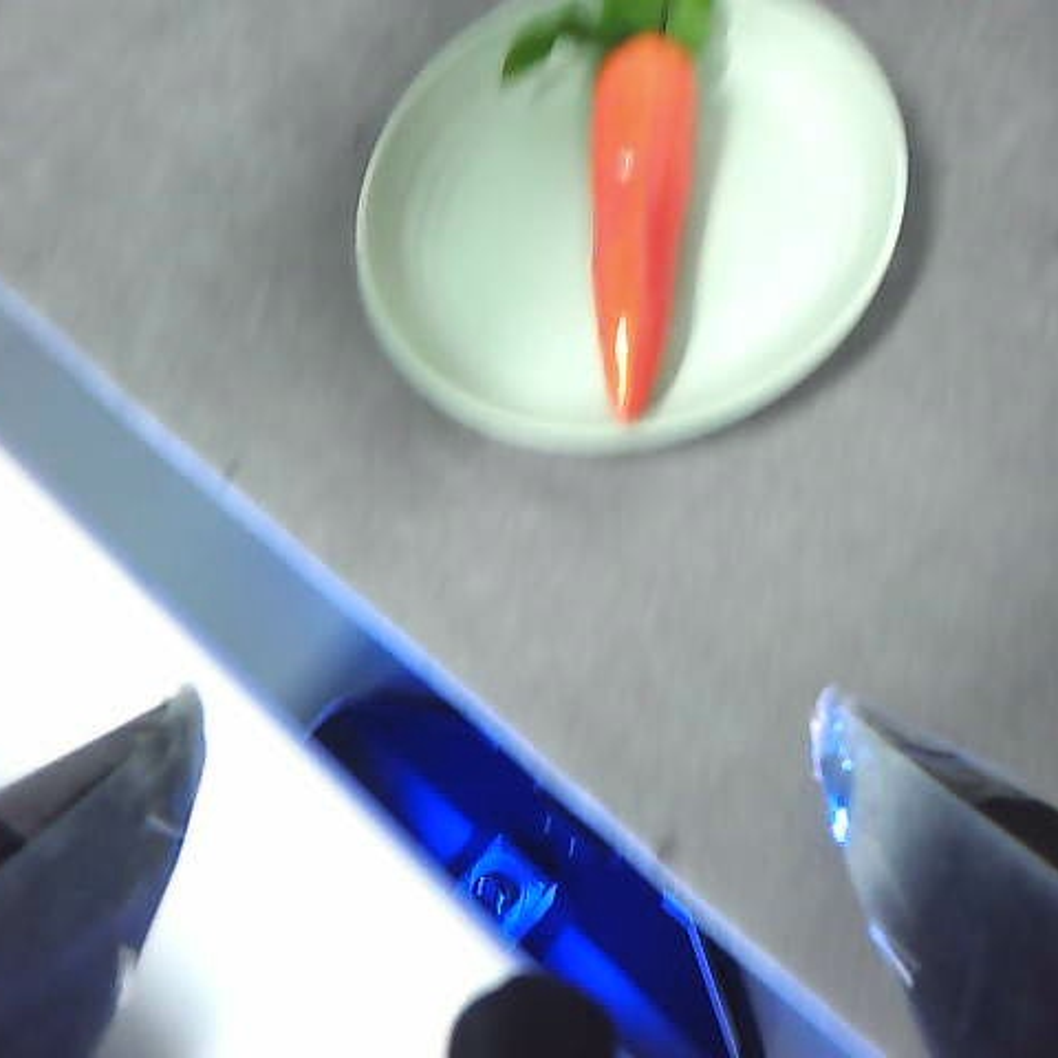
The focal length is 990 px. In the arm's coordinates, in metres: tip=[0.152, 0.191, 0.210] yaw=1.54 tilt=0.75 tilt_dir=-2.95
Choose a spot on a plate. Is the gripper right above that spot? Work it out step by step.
Plate: at (455, 245)
Spot straight below the gripper: (634, 823)
Error right in the picture ≈ -0.064 m
Error up in the picture ≈ 0.221 m
Picture right, in the arm's axes = (cos(yaw), sin(yaw)) = (cos(1.54), sin(1.54)) = (0.031, 1.000)
Picture up, in the arm's axes = (-sin(yaw), cos(yaw)) = (-1.000, 0.031)
Move = error right × picture right + error up × picture up = -0.064 × (0.031, 1.000) + 0.221 × (-1.000, 0.031) = (-0.223, -0.057) m
Goal = tip + move = (0.152, 0.191) + (-0.223, -0.057) = (-0.071, 0.134) m
Distance to move = √((-0.223)² + (-0.057)²) = 0.230 m
Lined up (within 0.02 m)? 0.230 ≥ 0.02, so no
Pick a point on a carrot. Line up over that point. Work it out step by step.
Carrot: at (642, 208)
Spot straight below the gripper: (634, 823)
Error right in the picture ≈ 0.012 m
Error up in the picture ≈ 0.201 m
Picture right, in the arm's axes = (cos(yaw), sin(yaw)) = (cos(1.54), sin(1.54)) = (0.031, 1.000)
Picture up, in the arm's axes = (-sin(yaw), cos(yaw)) = (-1.000, 0.031)
Move = error right × picture right + error up × picture up = 0.012 × (0.031, 1.000) + 0.201 × (-1.000, 0.031) = (-0.201, 0.018) m
Goal = tip + move = (0.152, 0.191) + (-0.201, 0.018) = (-0.049, 0.209) m
Distance to move = √((-0.201)² + 0.018²) = 0.202 m
Lined up before moving (within 0.02 m)? 0.202 ≥ 0.02, so no
